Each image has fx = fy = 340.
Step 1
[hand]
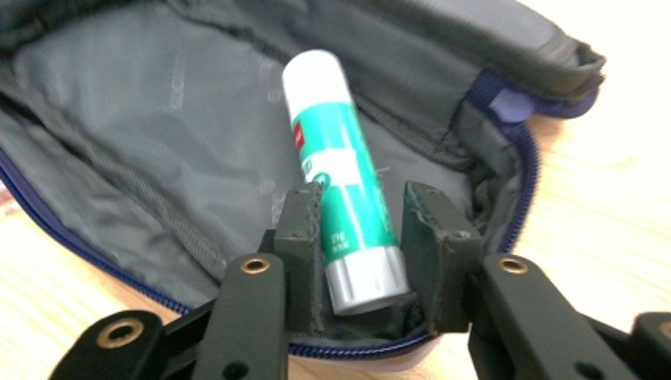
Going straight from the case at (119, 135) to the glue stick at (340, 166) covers ten centimetres.
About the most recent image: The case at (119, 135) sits fourteen centimetres from the camera.
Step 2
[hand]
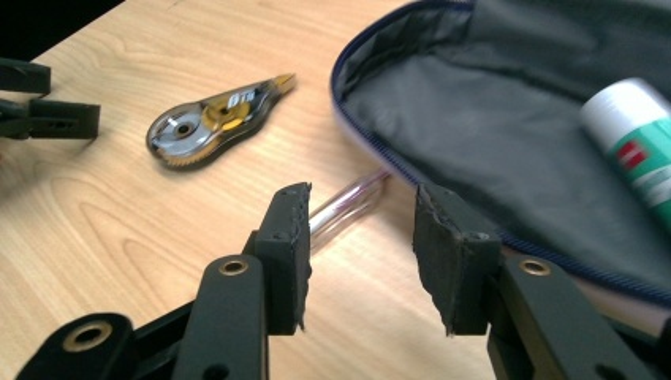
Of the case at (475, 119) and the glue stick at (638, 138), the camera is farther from the case.
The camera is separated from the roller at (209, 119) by twenty-one centimetres.
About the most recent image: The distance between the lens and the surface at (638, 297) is eleven centimetres.
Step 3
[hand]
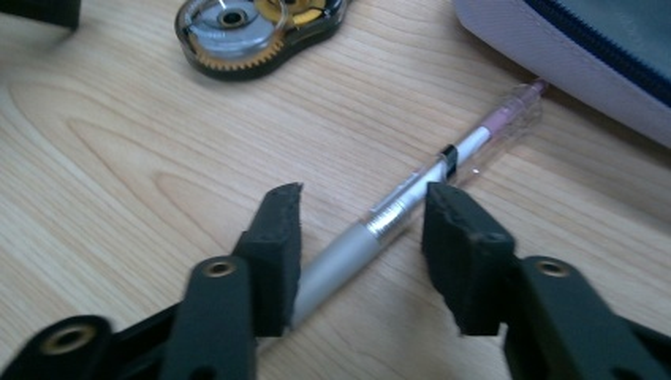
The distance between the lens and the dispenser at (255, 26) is fourteen centimetres.
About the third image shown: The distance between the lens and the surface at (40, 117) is fourteen centimetres.
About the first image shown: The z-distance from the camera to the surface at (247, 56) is seventeen centimetres.
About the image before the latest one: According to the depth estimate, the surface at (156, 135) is twenty-one centimetres from the camera.
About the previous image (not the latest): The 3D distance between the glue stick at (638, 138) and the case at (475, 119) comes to seven centimetres.
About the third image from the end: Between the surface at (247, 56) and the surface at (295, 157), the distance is six centimetres.
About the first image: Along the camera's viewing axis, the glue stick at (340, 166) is ten centimetres out.
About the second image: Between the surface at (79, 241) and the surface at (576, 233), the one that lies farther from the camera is the surface at (79, 241).
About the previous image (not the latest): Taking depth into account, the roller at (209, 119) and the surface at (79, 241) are ten centimetres apart.
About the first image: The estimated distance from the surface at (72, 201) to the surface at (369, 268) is ten centimetres.
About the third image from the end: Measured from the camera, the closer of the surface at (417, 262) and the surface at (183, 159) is the surface at (417, 262).
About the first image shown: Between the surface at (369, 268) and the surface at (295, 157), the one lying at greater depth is the surface at (295, 157).
